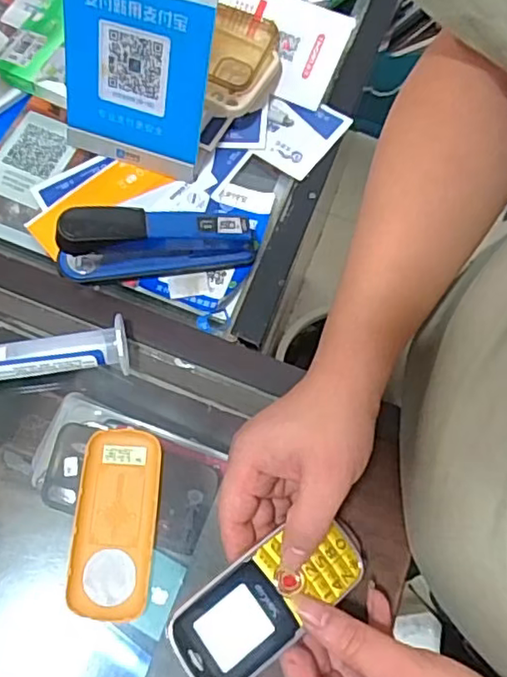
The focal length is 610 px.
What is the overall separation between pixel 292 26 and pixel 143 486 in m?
0.404

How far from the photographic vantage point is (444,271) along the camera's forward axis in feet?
1.296

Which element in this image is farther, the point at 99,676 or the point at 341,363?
the point at 99,676

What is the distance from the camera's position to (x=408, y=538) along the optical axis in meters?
0.408

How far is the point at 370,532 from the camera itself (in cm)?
41.5

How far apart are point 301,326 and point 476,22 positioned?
813mm

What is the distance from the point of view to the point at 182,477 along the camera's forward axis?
536 millimetres

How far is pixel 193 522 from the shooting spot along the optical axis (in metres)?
0.527

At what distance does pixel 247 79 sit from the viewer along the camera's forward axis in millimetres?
517

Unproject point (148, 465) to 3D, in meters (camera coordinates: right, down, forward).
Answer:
(-0.073, 0.086, 0.418)

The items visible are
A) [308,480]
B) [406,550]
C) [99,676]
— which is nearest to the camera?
[308,480]

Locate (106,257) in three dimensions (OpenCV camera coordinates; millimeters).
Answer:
(-114, -63, 455)

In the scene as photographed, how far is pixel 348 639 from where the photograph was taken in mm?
340

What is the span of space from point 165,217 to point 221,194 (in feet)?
0.262

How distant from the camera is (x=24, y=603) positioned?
0.612 meters

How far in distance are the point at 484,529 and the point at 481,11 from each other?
0.268m

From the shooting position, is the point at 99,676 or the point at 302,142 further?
the point at 99,676

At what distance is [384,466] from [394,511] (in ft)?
0.095

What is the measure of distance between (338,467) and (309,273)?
1.059 m

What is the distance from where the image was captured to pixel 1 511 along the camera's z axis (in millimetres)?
634

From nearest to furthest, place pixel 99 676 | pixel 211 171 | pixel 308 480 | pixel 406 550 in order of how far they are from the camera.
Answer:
pixel 308 480 < pixel 406 550 < pixel 211 171 < pixel 99 676

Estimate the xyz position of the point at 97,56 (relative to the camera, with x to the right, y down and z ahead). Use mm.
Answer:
(-122, -220, 451)
